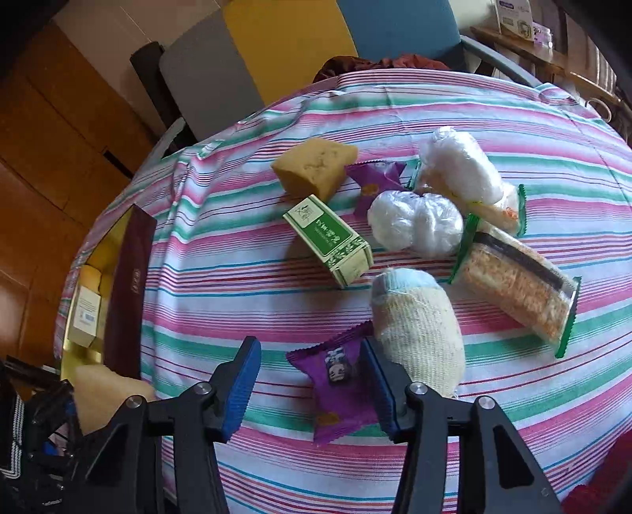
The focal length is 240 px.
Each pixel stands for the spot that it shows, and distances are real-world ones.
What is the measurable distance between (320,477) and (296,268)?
160 millimetres

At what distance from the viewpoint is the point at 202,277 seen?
23.2 cm

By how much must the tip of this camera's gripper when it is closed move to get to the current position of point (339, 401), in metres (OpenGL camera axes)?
(0.014, -0.031, 0.012)

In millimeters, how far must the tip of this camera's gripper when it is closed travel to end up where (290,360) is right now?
24

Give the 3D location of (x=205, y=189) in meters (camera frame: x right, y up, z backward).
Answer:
(-0.156, 0.127, -0.318)

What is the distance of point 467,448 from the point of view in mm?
53

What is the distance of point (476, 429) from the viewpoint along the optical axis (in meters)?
0.053

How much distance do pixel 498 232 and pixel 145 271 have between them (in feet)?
1.274

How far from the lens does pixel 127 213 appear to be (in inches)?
11.95

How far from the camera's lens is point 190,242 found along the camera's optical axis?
266 mm

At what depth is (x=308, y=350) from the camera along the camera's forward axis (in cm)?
13.9

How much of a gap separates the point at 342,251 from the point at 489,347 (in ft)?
0.391

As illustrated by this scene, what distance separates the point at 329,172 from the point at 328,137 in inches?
4.16

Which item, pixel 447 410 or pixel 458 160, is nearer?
pixel 447 410

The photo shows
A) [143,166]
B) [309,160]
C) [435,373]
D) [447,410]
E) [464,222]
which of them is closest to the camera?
[447,410]

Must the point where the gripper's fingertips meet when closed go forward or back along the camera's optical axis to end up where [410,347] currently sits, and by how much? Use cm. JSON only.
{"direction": "back", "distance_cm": 3.4}

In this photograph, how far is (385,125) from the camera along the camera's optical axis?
24.4 centimetres

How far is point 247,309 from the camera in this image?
0.197 m

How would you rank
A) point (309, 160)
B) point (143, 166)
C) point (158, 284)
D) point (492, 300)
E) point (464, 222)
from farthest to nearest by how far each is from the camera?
point (143, 166) → point (158, 284) → point (309, 160) → point (464, 222) → point (492, 300)

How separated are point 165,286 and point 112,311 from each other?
7.4 centimetres

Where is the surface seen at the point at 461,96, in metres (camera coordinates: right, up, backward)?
(0.219, 0.260, -0.227)

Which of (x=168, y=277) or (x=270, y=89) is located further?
(x=270, y=89)

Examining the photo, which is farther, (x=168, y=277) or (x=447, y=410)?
(x=168, y=277)

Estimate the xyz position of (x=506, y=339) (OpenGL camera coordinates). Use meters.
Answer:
(0.130, -0.042, -0.118)

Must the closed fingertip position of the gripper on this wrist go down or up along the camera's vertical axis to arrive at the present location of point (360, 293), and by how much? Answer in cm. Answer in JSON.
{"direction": "up", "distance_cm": 2.3}

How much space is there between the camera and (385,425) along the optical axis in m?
0.069

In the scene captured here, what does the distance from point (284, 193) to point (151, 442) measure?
24.1 centimetres
